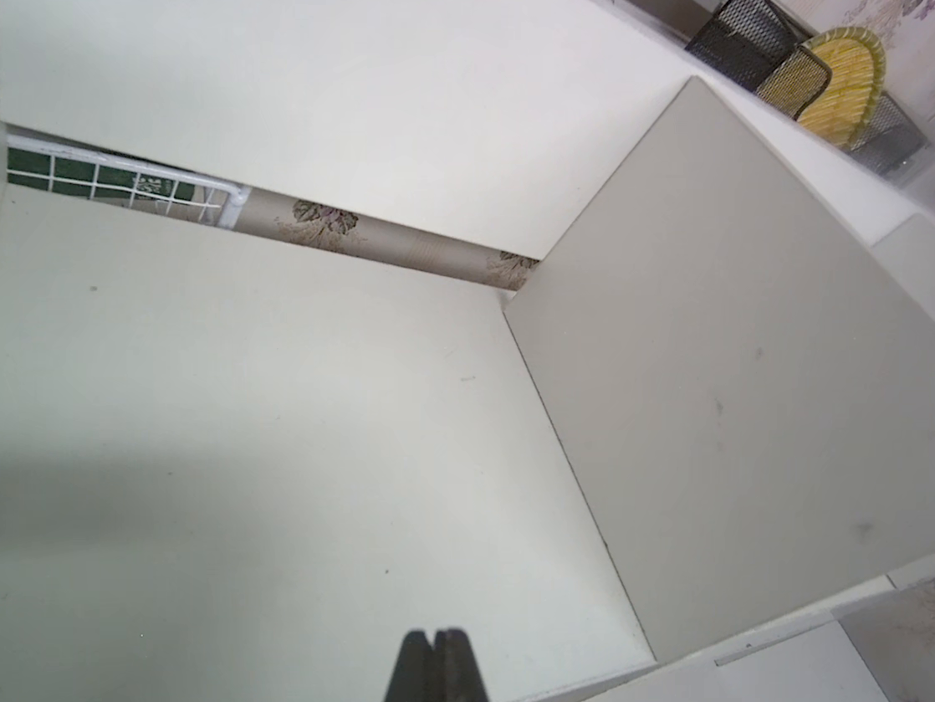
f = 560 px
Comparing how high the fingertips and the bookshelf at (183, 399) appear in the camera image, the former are lower.
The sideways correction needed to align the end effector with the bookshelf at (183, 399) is 6.7 centimetres left.
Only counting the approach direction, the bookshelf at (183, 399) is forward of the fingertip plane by 6.3 centimetres.
